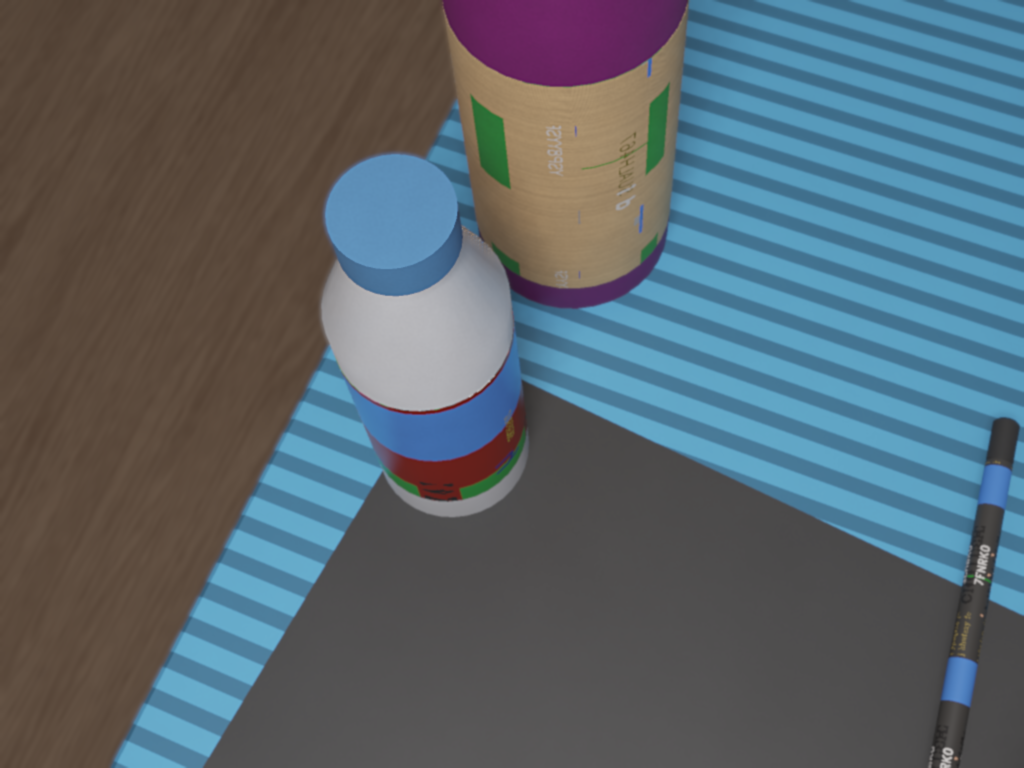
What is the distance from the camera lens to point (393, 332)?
323 millimetres

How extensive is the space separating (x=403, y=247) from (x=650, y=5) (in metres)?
0.087

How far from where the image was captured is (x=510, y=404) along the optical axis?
38.0cm

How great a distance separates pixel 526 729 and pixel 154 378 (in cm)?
115.4

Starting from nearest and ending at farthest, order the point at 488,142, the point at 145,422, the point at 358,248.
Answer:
1. the point at 358,248
2. the point at 488,142
3. the point at 145,422

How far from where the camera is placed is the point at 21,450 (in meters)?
1.454

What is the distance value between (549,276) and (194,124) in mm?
1268

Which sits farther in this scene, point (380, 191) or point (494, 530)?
point (494, 530)

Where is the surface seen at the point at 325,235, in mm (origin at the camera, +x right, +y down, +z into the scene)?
(-212, -168, 1541)

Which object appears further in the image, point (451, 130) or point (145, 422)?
point (145, 422)

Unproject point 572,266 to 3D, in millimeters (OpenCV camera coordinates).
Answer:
(19, -37, 429)

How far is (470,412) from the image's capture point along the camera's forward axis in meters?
0.358

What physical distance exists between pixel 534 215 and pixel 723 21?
0.479 ft

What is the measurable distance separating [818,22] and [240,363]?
107.1cm

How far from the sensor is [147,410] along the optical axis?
1465 millimetres

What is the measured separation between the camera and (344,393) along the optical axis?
448mm

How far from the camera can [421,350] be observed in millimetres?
327

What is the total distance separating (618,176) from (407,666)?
159 mm

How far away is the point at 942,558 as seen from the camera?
414mm

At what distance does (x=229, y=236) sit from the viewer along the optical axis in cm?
154.7

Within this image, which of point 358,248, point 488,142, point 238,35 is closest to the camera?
point 358,248

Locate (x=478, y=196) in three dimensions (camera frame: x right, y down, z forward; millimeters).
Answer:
(-10, -59, 425)
